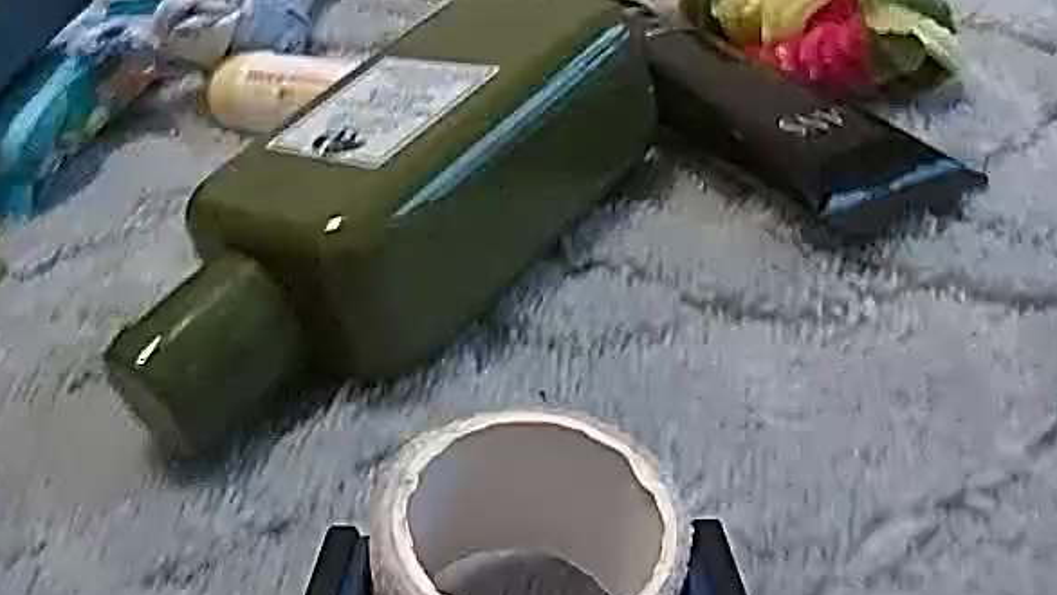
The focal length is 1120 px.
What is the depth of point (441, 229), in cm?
16.9
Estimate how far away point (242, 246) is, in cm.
17.3
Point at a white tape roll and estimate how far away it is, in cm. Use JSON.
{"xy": [478, 491], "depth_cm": 12.9}
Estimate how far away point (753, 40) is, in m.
0.228
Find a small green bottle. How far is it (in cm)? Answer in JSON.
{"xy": [358, 231], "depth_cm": 16.2}
